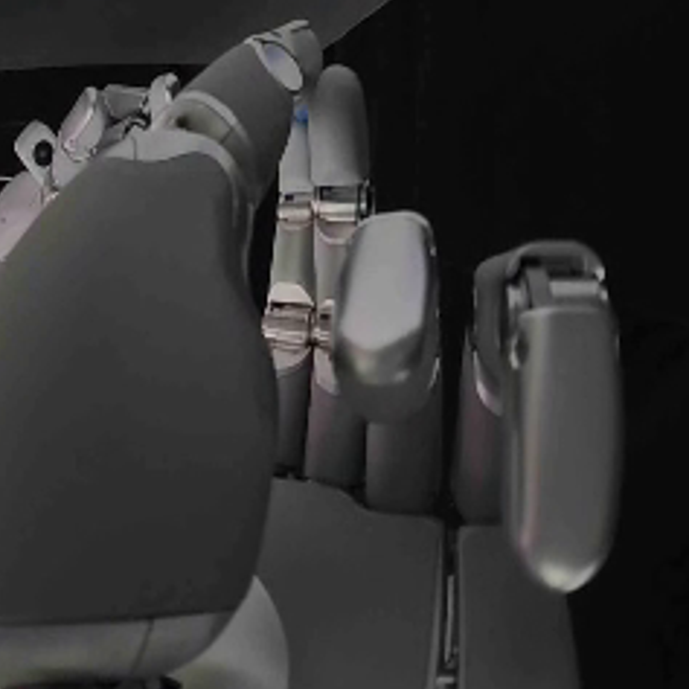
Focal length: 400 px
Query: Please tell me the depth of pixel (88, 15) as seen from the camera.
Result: around 341 millimetres
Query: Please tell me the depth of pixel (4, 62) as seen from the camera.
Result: around 385 millimetres
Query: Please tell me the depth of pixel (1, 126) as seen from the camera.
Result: around 938 millimetres
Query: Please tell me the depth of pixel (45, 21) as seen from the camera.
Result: around 323 millimetres
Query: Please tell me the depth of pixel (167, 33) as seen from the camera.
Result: around 432 millimetres
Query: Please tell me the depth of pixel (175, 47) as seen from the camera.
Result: around 478 millimetres
